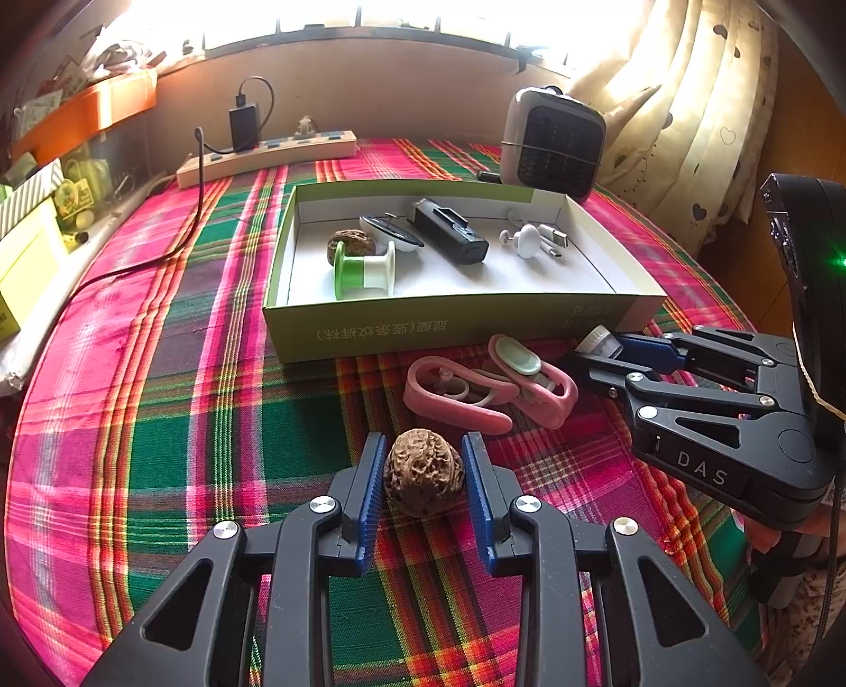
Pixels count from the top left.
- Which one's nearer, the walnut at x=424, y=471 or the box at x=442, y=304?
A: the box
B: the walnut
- B
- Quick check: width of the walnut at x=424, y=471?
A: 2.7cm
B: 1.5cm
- A
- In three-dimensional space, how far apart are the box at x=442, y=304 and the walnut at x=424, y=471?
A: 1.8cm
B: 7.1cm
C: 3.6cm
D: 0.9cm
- B
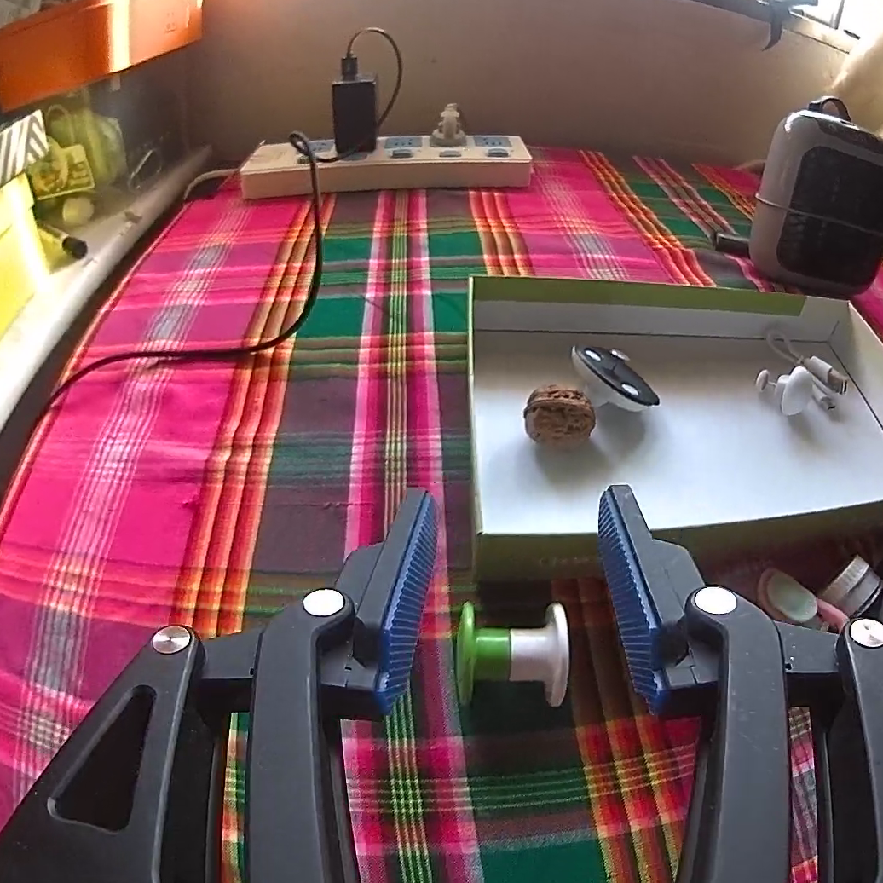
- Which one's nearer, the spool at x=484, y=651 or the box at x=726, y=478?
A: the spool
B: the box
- A
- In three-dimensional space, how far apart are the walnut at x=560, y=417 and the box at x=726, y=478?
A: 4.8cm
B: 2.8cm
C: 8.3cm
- C
